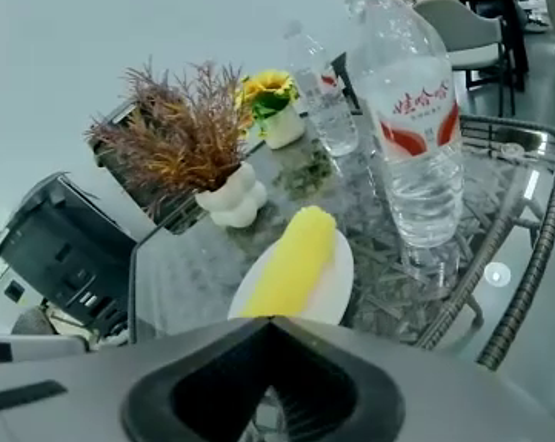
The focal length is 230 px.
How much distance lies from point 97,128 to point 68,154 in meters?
1.691

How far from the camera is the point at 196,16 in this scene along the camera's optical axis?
4.396 ft

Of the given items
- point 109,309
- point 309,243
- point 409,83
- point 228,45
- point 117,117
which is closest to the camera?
point 409,83

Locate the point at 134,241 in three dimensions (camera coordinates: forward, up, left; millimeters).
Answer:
(1462, -153, 991)

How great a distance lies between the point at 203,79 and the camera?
287mm

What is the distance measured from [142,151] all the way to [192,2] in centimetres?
193.8

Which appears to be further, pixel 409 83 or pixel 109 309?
pixel 109 309

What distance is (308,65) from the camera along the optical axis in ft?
0.957

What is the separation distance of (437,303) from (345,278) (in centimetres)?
8.7

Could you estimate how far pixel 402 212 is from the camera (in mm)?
187

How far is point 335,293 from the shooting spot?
213mm

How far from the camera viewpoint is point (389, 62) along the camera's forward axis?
0.108 meters

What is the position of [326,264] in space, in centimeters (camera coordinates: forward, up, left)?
(23.2, -4.5, -5.0)

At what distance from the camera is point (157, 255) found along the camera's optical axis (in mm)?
483

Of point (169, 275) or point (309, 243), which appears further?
point (169, 275)

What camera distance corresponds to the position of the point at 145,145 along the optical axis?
0.261 meters

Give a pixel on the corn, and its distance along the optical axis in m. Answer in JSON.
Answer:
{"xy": [289, 263], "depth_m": 0.222}

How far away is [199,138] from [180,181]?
70mm

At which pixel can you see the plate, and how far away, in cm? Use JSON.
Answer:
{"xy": [332, 281], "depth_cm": 22.4}
